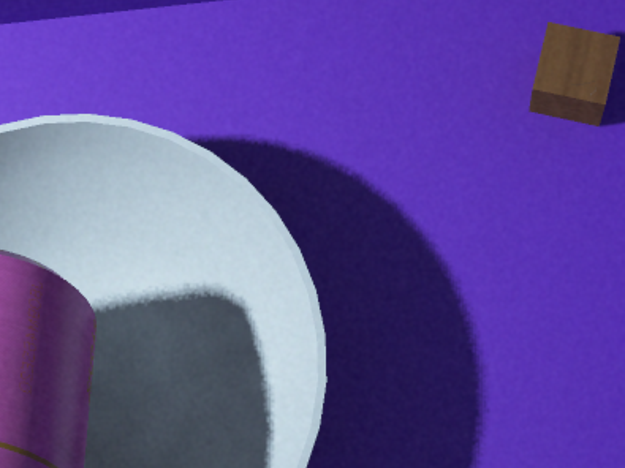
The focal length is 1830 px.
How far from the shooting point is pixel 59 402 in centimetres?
60.1

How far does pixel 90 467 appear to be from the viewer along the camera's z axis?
0.690 m

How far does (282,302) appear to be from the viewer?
0.669m

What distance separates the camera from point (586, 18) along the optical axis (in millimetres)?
724

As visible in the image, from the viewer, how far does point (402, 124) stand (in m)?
0.719

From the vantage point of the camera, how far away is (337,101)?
0.723 metres

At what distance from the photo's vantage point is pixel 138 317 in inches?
27.66

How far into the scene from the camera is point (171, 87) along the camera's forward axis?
728mm

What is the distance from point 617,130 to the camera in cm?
71.3
